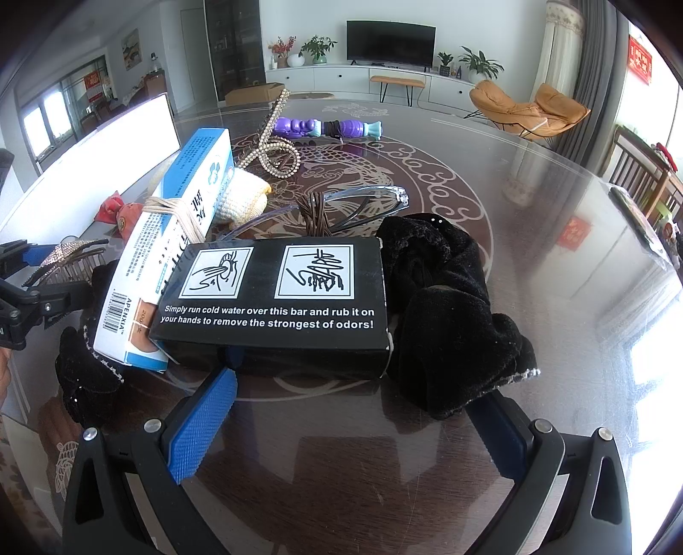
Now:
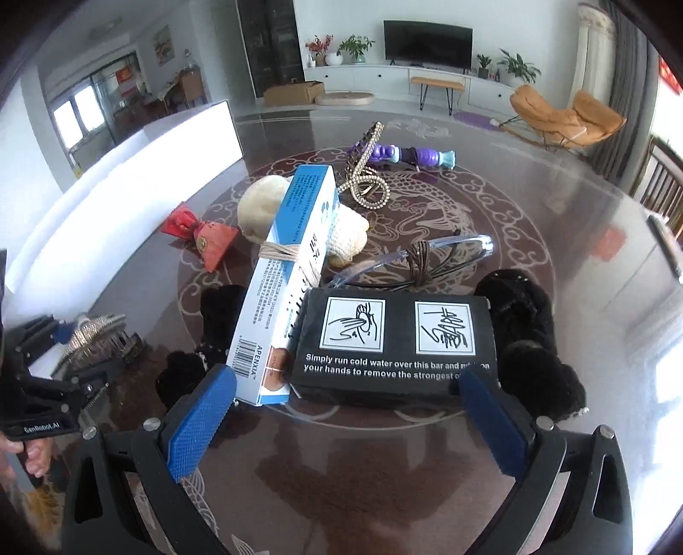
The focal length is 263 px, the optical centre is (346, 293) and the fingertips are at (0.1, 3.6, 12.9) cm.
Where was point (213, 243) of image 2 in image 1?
[131, 222]
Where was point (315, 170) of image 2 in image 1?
[211, 132]
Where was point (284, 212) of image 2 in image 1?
[173, 170]
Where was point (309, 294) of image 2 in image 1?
[186, 250]
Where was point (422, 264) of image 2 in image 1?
[315, 215]
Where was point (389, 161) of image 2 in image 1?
[312, 135]
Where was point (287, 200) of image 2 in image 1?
[178, 159]
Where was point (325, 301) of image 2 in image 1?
[196, 254]
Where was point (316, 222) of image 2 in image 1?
[202, 180]
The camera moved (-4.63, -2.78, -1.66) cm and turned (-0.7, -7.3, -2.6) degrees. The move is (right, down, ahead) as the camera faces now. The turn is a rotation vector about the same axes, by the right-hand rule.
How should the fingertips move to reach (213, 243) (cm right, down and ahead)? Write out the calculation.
In image 1: (131, 222)
Lens distortion: too large to triangulate
Estimated depth ≈ 19.6 cm
Right of the camera ≈ -11.0 cm
Down from the camera ≈ -4.1 cm
From the fingertips = (right, down, depth) - fingertips = (-11.0, -4.1, 19.6) - (0.1, 3.6, 12.9) = (-11.1, -7.7, 6.7) cm
Is that point where the fingertips would close? no
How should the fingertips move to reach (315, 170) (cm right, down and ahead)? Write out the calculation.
In image 1: (211, 132)
Lens distortion: too large to triangulate
Estimated depth ≈ 15.2 cm
Right of the camera ≈ -2.0 cm
Down from the camera ≈ -7.8 cm
From the fingertips = (right, down, depth) - fingertips = (-2.0, -7.8, 15.2) - (0.1, 3.6, 12.9) = (-2.1, -11.4, 2.3) cm
Is that point where the fingertips would close? no
